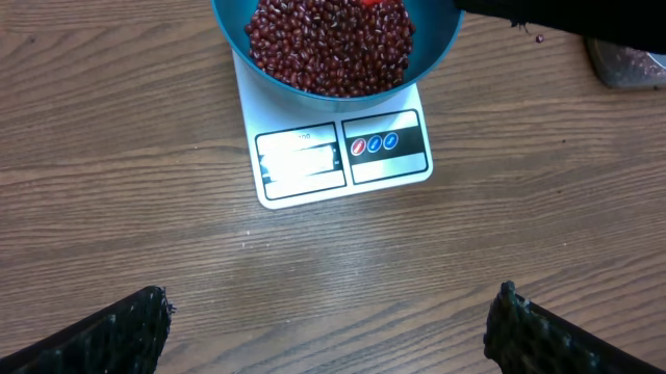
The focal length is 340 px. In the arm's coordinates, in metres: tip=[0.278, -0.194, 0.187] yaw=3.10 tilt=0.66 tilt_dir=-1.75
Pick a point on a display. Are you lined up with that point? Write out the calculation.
Display: at (300, 164)
Going straight down, the gripper lands at: (307, 271)
Error right in the image: about -0.009 m
Error up in the image: about 0.088 m
Image right, in the arm's axes = (cos(yaw), sin(yaw)) = (cos(3.10), sin(3.10)) = (-0.999, 0.042)
Image up, in the arm's axes = (-sin(yaw), cos(yaw)) = (-0.042, -0.999)
Move = error right * image right + error up * image up = -0.009 * (-0.999, 0.042) + 0.088 * (-0.042, -0.999) = (0.005, -0.088) m
Goal = tip + move = (0.278, -0.194) + (0.005, -0.088) = (0.283, -0.282) m
Length of the move = sqrt(0.005^2 + (-0.088)^2) = 0.088 m
Lined up (within 0.02 m)? 0.088 >= 0.02, so no
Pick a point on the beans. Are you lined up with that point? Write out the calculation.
Beans: at (328, 47)
Going straight down, the gripper lands at: (307, 271)
Error right in the image: about 0.010 m
Error up in the image: about 0.172 m
Image right, in the arm's axes = (cos(yaw), sin(yaw)) = (cos(3.10), sin(3.10)) = (-0.999, 0.042)
Image up, in the arm's axes = (-sin(yaw), cos(yaw)) = (-0.042, -0.999)
Move = error right * image right + error up * image up = 0.010 * (-0.999, 0.042) + 0.172 * (-0.042, -0.999) = (-0.017, -0.171) m
Goal = tip + move = (0.278, -0.194) + (-0.017, -0.171) = (0.261, -0.365) m
Length of the move = sqrt((-0.017)^2 + (-0.171)^2) = 0.172 m
Lined up (within 0.02 m)? 0.172 >= 0.02, so no
